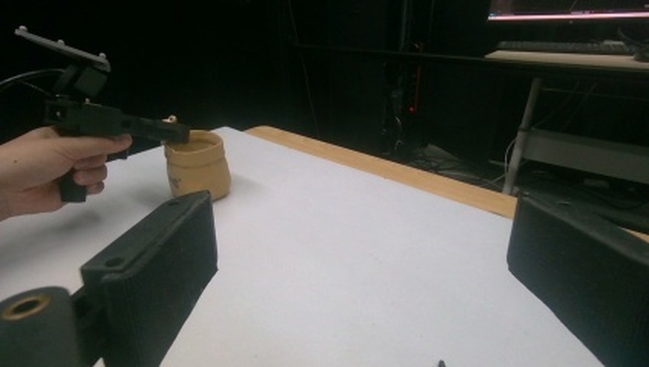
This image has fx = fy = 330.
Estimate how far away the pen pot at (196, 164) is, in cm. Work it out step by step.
Real size ≈ 7.2 cm
Edge pixels: (167, 172), (225, 160)
Apparent size = √((225 - 167)² + (172 - 160)²) = 59 px
Distance from the camera = focal length × real size / apparent size = 330 × 7.2 / 59 = 40.3 cm
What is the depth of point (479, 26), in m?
1.745
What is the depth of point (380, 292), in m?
0.299
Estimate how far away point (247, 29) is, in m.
1.411
